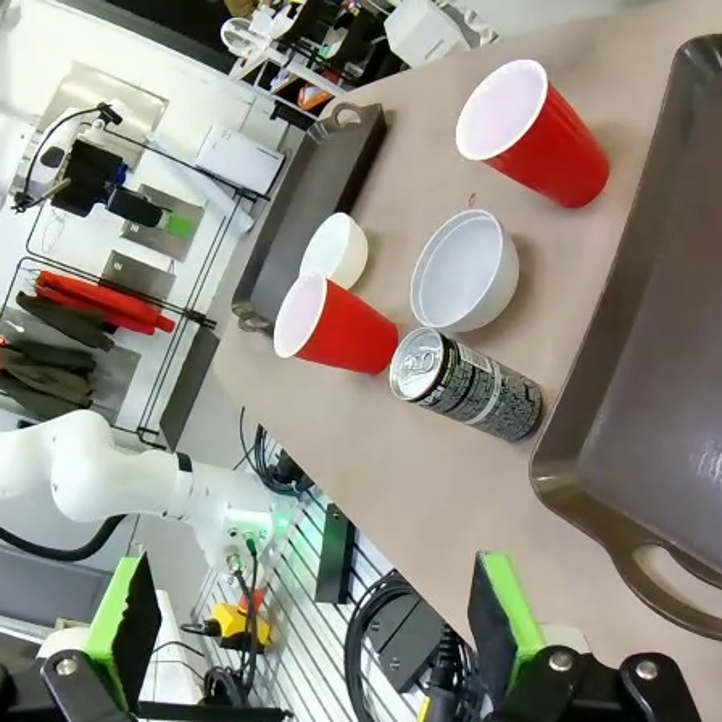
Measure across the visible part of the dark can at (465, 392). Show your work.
Physical size: about 4.9 cm
Edge pixels: (454, 420), (482, 354)
Apparent size = sqrt((482 - 454)^2 + (420 - 354)^2) = 72 px
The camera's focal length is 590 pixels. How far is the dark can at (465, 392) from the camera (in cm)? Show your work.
Distance from the camera = focal length * physical size / apparent size = 590 * 4.9 / 72 = 40.2 cm
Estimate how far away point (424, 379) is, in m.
0.374
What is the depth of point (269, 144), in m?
4.323
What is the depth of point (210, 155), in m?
4.102
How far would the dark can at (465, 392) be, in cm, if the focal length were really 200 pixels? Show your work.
Distance from the camera = focal length * physical size / apparent size = 200 * 4.9 / 72 = 13.6 cm
